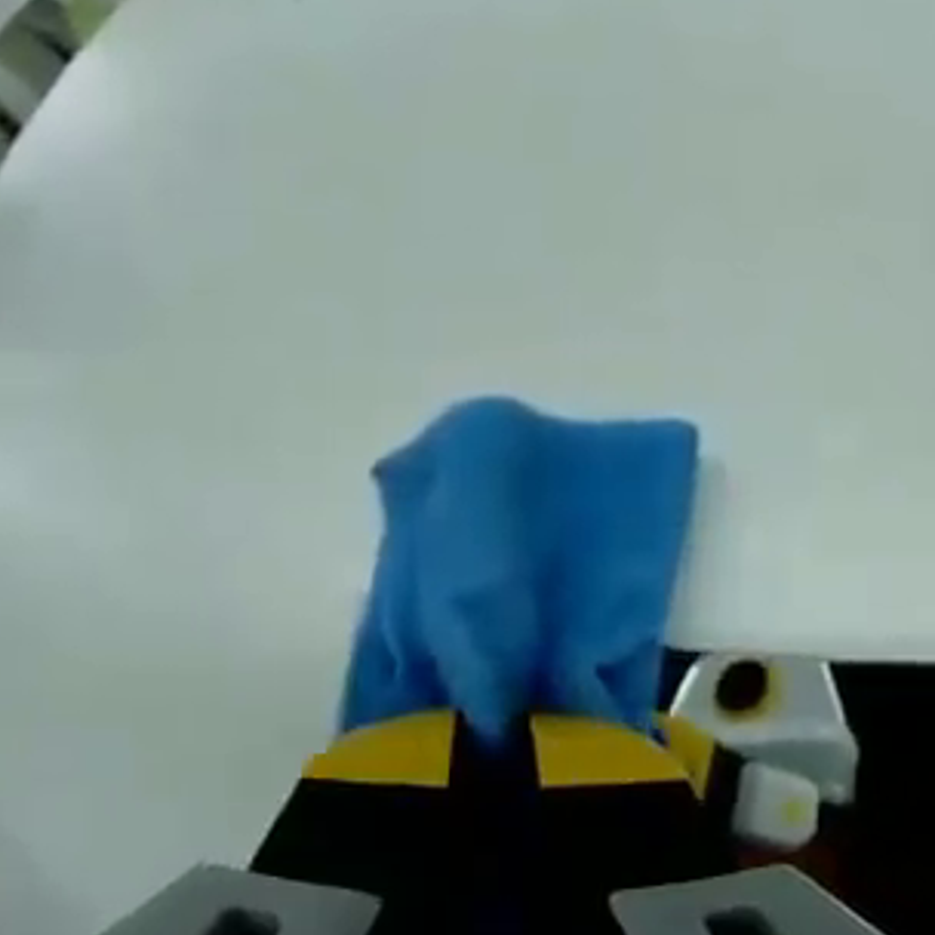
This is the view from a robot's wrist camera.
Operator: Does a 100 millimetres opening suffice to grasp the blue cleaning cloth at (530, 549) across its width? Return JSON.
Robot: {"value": true}
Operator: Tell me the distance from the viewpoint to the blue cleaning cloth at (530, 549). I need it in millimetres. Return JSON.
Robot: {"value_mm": 117}
